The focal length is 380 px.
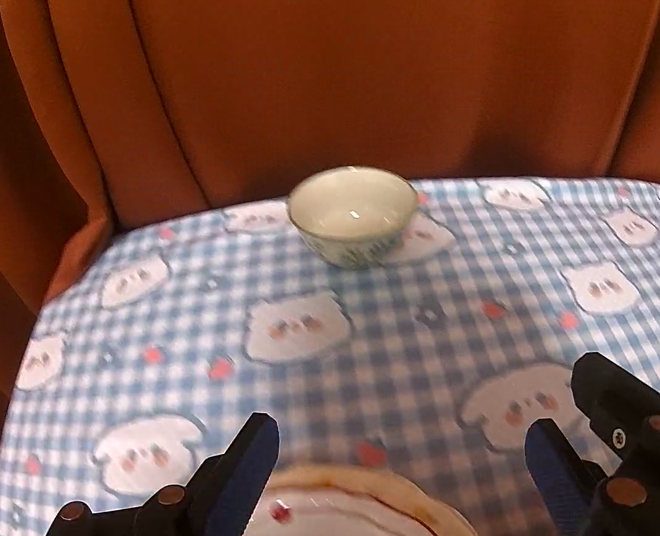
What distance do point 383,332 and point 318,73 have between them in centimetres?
28.4

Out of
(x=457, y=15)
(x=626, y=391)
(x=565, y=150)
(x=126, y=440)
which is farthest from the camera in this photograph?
(x=565, y=150)

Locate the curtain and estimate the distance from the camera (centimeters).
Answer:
[395, 41], 35.5 centimeters

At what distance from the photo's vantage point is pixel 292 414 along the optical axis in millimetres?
286

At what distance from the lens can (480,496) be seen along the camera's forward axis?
219 millimetres

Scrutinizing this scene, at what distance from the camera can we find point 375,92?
0.404 metres

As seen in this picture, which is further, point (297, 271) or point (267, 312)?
point (297, 271)

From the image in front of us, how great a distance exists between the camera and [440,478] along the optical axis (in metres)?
0.234

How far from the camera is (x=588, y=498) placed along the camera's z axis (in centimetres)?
5.6

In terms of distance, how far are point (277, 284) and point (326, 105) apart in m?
0.210

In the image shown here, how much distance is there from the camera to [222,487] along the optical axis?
80mm

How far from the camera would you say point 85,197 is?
39.4 cm

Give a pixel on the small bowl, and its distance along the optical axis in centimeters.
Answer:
(351,213), 40.5 centimeters

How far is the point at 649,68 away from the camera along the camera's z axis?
35.0 cm

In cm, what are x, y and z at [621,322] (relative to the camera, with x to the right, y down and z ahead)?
(29.8, 4.9, 30.7)

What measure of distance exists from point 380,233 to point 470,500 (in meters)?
0.224

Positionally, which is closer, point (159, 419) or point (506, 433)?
point (506, 433)

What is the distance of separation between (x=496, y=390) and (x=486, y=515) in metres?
0.106

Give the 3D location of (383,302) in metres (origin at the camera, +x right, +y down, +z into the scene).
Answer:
(0.050, 0.033, 0.358)
